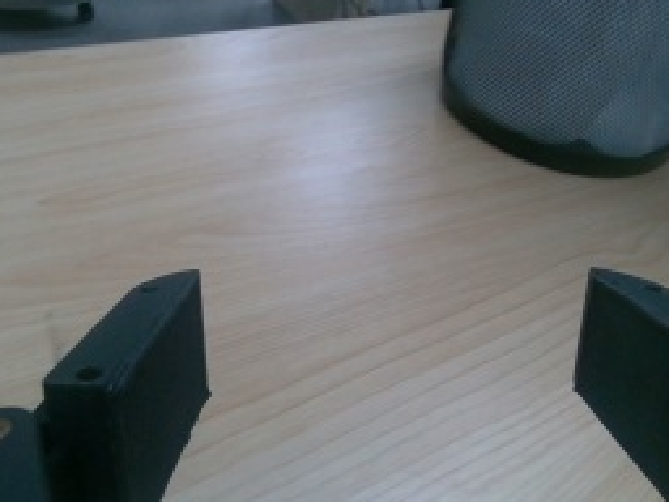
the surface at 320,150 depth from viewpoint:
0.372 m
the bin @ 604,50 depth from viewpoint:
0.337 m
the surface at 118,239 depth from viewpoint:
0.291 m
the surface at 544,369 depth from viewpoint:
0.262 m
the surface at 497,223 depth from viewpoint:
0.338 m
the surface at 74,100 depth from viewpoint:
0.381 m
